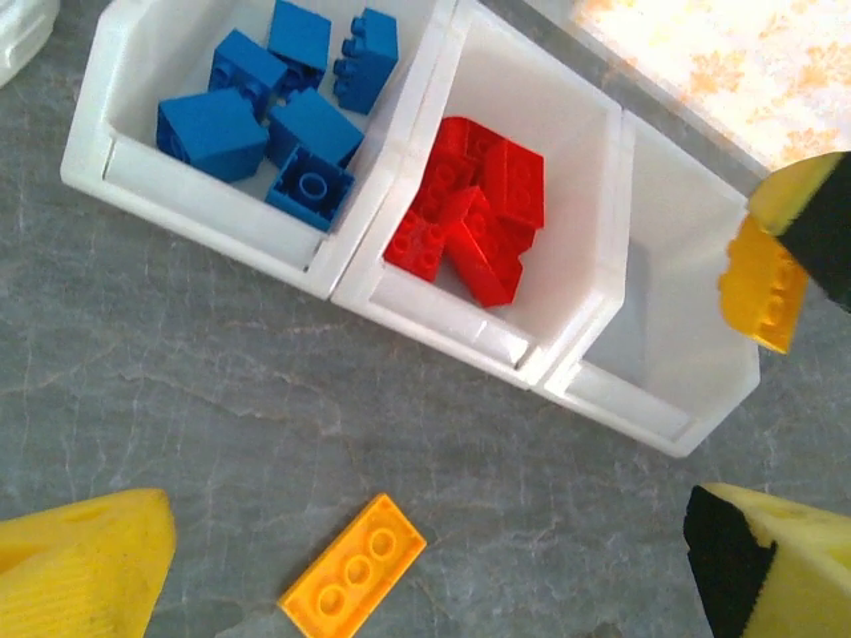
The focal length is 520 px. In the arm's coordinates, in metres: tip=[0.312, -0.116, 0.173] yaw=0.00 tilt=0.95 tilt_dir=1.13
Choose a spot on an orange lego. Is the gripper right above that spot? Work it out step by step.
Orange lego: at (350, 578)
Where the gripper would land: (242, 521)
Gap right in the picture ≈ 0.047 m
Gap up in the picture ≈ -0.024 m
Picture right, in the arm's axes = (cos(yaw), sin(yaw)) = (cos(0.00), sin(0.00)) = (1.000, 0.000)
Picture up, in the arm's axes = (-sin(yaw), cos(yaw)) = (0.000, 1.000)
Move = gap right · picture right + gap up · picture up = 0.047 · (1.000, 0.000) + (-0.024) · (0.000, 1.000) = (0.047, -0.024) m
Target = tip + move = (0.312, -0.116) + (0.047, -0.024) = (0.359, -0.140) m
Length of the move = √(0.047² + (-0.024)²) = 0.053 m
Lined up (within 0.02 m)? 0.053 ≥ 0.02, so no
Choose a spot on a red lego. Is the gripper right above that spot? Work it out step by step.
Red lego: at (480, 249)
Where the gripper would land: (242, 521)
Gap right in the picture ≈ 0.103 m
Gap up in the picture ≈ 0.138 m
Picture right, in the arm's axes = (cos(yaw), sin(yaw)) = (cos(0.00), sin(0.00)) = (1.000, 0.000)
Picture up, in the arm's axes = (-sin(yaw), cos(yaw)) = (0.000, 1.000)
Move = gap right · picture right + gap up · picture up = 0.103 · (1.000, 0.000) + 0.138 · (0.000, 1.000) = (0.103, 0.138) m
Target = tip + move = (0.312, -0.116) + (0.103, 0.138) = (0.415, 0.022) m
Length of the move = √(0.103² + 0.138²) = 0.172 m
Lined up (within 0.02 m)? 0.172 ≥ 0.02, so no
